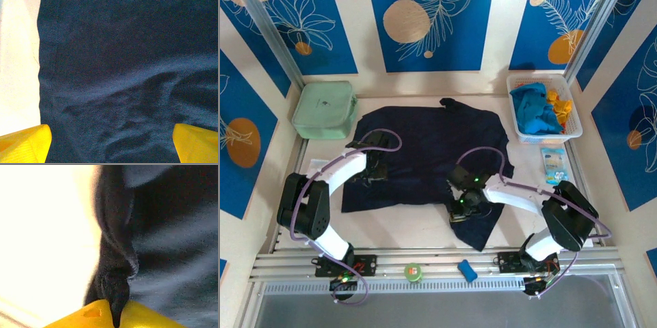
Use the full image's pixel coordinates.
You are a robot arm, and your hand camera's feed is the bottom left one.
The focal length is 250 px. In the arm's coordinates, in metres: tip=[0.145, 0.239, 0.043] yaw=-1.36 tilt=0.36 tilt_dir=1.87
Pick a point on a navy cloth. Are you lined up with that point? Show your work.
Navy cloth: pixel (114, 282)
Spot straight below the gripper: (129, 286)
Error right in the image ~ -0.007 m
Error up in the image ~ 0.000 m
Image right, in the arm's axes = (cos(yaw), sin(yaw)) = (cos(-1.36), sin(-1.36)) = (0.209, -0.978)
Image up, in the arm's axes = (-sin(yaw), cos(yaw)) = (0.978, 0.209)
Move = error right * image right + error up * image up = -0.007 * (0.209, -0.978) + 0.000 * (0.978, 0.209) = (-0.001, 0.007) m
New position = tip + move = (0.145, 0.239) + (-0.001, 0.007) = (0.144, 0.246) m
Distance to move = sqrt((-0.001)**2 + 0.007**2) = 0.007 m
Lined up (within 0.02 m)? 0.007 < 0.02, so yes
